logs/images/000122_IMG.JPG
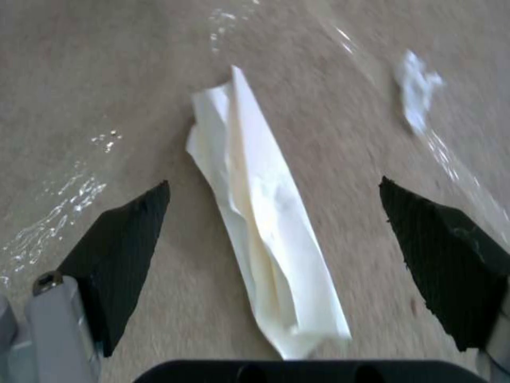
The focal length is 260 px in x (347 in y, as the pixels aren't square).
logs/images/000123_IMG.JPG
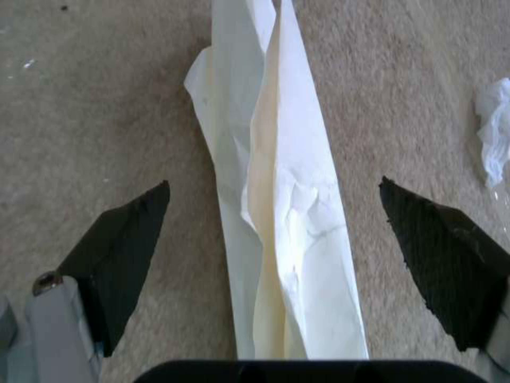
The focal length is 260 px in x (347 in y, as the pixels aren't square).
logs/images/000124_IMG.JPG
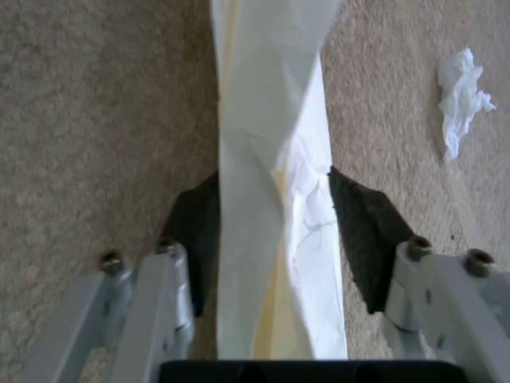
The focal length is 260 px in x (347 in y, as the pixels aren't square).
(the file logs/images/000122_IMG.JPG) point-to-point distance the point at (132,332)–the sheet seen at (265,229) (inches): 5
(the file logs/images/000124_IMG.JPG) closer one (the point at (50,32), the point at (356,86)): point at (50,32)
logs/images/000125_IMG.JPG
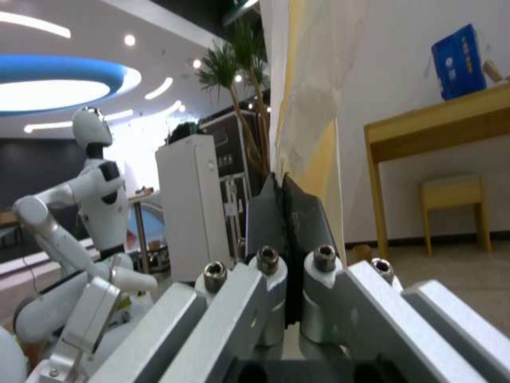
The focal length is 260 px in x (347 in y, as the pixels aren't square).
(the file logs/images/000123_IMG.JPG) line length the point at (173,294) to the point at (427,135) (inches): 11
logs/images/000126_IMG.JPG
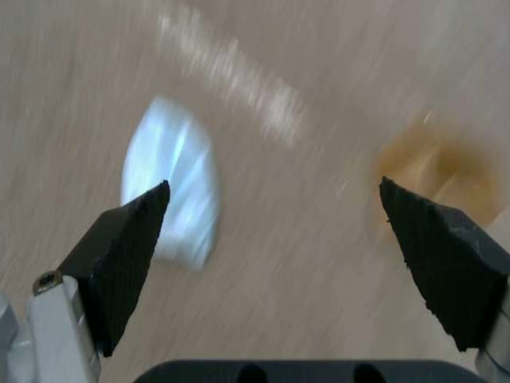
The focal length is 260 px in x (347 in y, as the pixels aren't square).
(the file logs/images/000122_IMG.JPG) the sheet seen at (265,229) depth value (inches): 10
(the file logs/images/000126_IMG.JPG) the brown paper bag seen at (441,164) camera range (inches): 12
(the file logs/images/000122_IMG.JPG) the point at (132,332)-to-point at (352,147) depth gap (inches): 5
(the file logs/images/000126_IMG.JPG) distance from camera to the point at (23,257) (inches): 8
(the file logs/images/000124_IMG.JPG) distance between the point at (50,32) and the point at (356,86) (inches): 8
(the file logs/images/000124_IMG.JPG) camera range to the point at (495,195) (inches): 16
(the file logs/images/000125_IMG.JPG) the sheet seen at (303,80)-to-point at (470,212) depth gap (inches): 70
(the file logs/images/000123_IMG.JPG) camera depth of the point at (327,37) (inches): 9
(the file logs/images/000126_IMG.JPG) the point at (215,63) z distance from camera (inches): 12
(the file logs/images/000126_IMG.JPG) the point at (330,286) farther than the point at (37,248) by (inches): 3
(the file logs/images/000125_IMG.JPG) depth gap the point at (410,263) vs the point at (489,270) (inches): 13
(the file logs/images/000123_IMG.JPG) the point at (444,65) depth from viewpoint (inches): 12
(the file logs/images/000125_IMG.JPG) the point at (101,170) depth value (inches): 50
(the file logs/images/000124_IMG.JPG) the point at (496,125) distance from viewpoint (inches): 17
